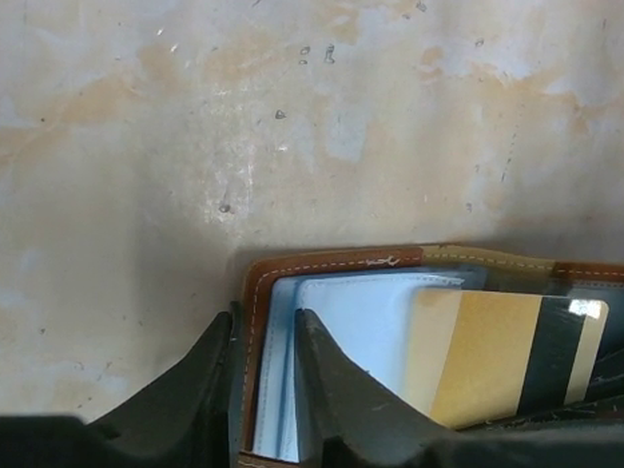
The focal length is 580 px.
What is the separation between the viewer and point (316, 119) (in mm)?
146

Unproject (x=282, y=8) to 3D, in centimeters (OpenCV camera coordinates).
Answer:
(-0.7, -5.2, 13.3)

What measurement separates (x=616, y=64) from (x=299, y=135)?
0.371 ft

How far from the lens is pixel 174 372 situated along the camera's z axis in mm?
98

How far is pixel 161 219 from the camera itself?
0.134 m

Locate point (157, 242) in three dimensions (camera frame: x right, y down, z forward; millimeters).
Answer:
(-37, 2, 136)

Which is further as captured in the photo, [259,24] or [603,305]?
[603,305]

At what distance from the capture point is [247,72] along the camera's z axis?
0.439 ft

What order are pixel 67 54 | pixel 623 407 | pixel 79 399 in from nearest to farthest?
pixel 67 54 < pixel 79 399 < pixel 623 407

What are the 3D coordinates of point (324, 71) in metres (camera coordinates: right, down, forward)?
(0.003, -0.040, 0.143)

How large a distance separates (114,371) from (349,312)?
64mm

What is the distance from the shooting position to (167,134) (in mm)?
129

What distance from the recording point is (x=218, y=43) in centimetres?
12.9

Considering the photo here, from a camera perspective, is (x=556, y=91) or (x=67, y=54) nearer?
(x=67, y=54)

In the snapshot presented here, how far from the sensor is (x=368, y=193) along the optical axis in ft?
0.527

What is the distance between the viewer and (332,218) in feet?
0.517

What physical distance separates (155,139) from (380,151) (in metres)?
0.061

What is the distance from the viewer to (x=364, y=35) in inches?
5.73

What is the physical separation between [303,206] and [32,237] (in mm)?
67

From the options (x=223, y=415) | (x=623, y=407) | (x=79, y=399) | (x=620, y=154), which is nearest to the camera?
(x=223, y=415)

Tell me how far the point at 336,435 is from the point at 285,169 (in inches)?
3.37

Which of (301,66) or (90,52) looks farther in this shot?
(301,66)

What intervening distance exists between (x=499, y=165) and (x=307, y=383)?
4.31 inches
